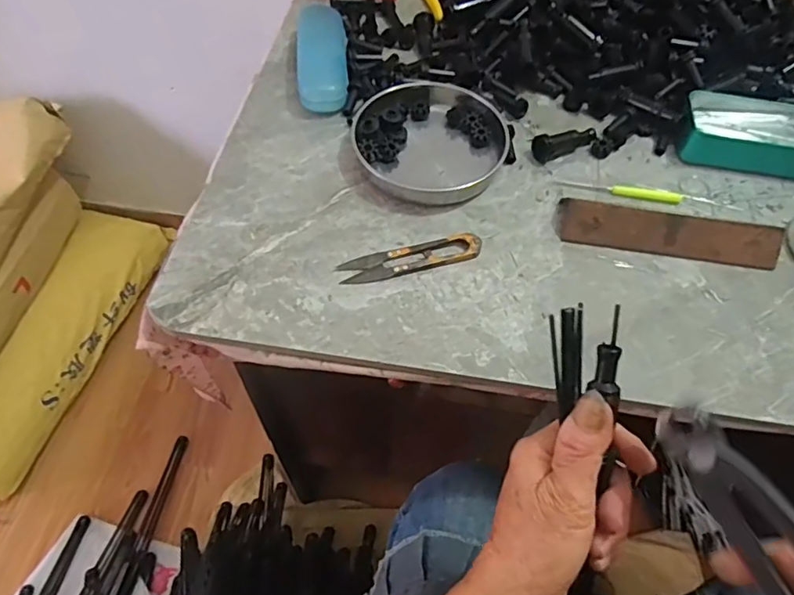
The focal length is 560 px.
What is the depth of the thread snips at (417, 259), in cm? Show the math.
Edges: (336, 270), (479, 238)
True size ≈ 11.9 cm
Size in pixels = √((479 − 336)² + (270 − 238)²) = 147 px
Distance from the camera = focal length × true size / size in pixels = 560 × 11.9 / 147 = 45.3 cm
